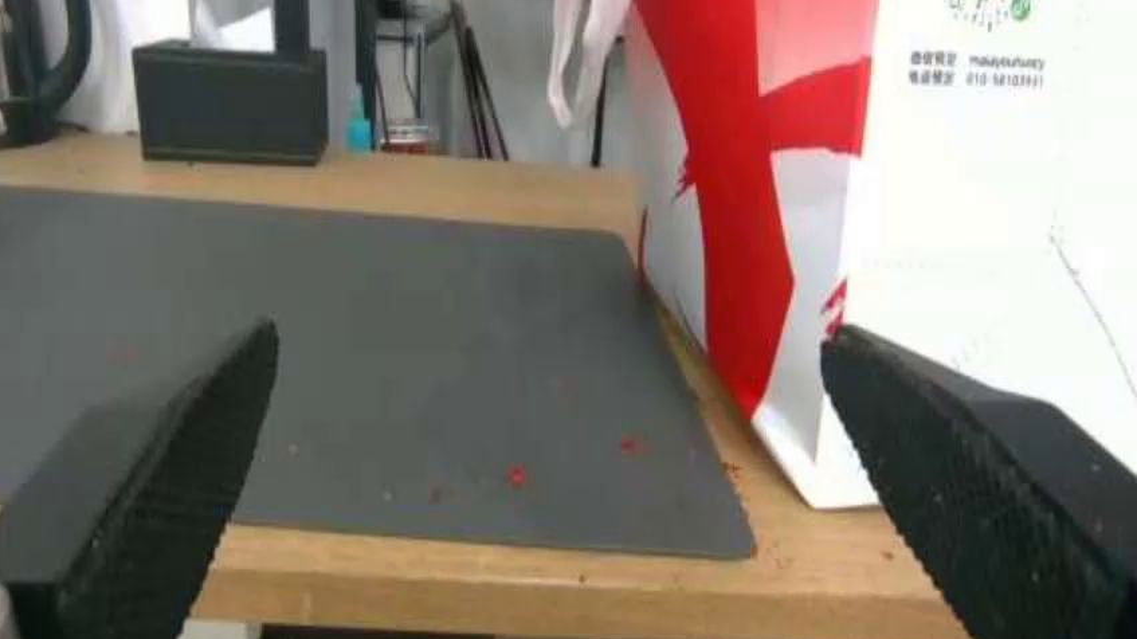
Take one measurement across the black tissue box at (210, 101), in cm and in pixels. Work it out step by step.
Actual size ≈ 21.2 cm
Opposite edges: (137, 99), (326, 105)
Size in the image = √((326 - 137)² + (105 - 99)²) = 189 px
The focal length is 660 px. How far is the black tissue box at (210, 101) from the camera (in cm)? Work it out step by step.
Distance = focal length × actual size / size in the image = 660 × 21.2 / 189 = 74.0 cm
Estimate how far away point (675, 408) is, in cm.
38.4
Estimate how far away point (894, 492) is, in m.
0.104
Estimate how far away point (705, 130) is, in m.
0.334
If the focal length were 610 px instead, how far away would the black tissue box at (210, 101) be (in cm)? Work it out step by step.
Distance = focal length × actual size / size in the image = 610 × 21.2 / 189 = 68.4 cm
